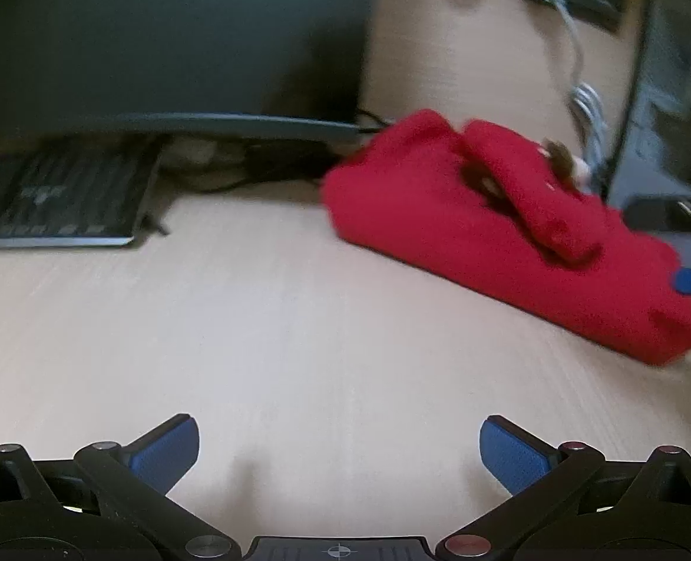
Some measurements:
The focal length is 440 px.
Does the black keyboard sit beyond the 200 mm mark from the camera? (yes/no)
yes
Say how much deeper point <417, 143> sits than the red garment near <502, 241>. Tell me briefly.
90 mm, approximately.
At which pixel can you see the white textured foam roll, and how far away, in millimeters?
I'd need a view that shows the white textured foam roll, and this one doesn't.
